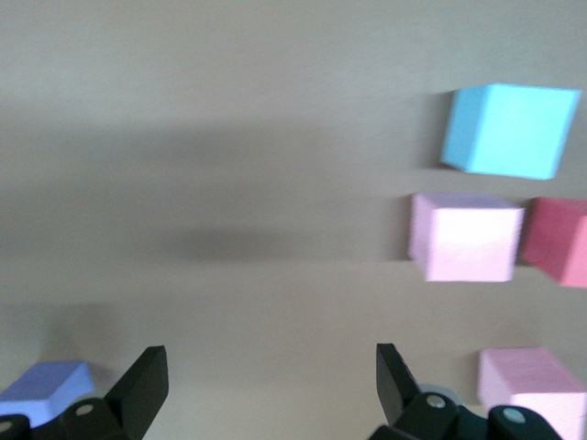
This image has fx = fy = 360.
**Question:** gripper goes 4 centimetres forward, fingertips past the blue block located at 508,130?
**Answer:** no

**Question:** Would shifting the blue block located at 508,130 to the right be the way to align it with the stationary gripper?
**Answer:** no

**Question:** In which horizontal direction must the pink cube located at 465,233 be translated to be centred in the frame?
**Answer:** left

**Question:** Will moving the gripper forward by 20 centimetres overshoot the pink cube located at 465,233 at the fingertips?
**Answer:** yes

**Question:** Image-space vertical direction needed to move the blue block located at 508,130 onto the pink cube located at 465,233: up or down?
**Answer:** down

